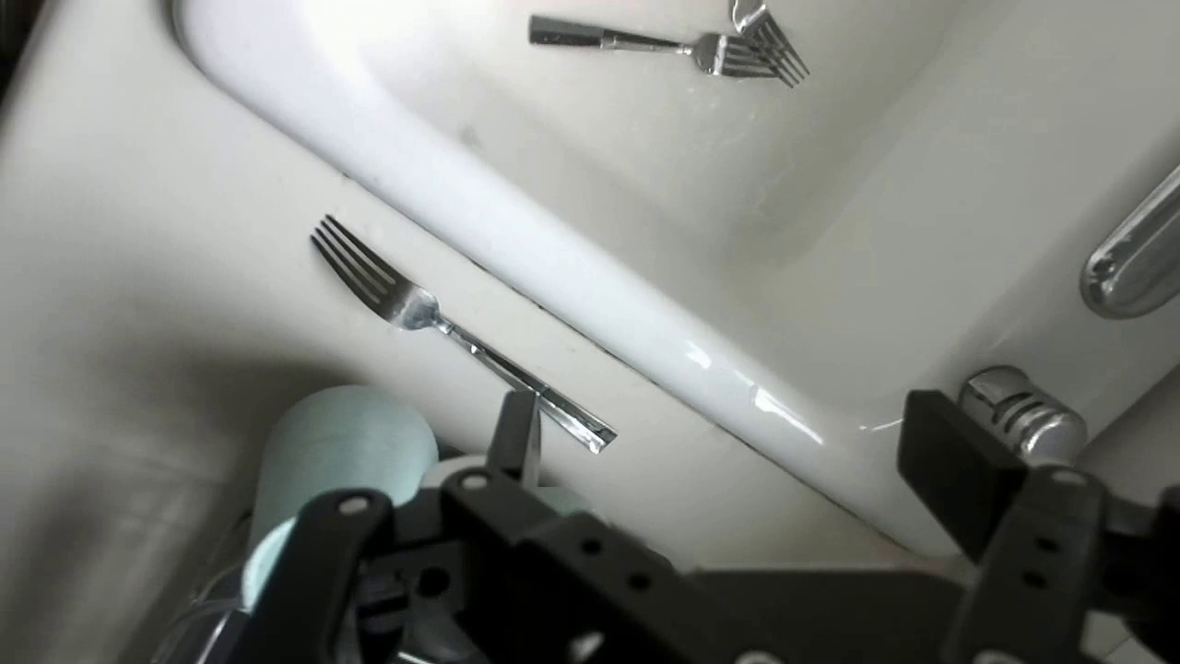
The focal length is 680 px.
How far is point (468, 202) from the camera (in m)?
0.334
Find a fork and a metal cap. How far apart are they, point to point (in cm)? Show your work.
Fork: pixel (407, 310), depth ~ 36.7 cm
Metal cap: pixel (1023, 414), depth ~ 36.8 cm
Difference in the image plane ~ 34.0 cm
Depth difference = 36.8 - 36.7 = 0.1 cm
Distance = sqrt(difference in the image plane**2 + depth difference**2) = sqrt(34.0**2 + 0.1**2) = 34.0 cm
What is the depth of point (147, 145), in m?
0.326
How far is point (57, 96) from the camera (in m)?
0.314
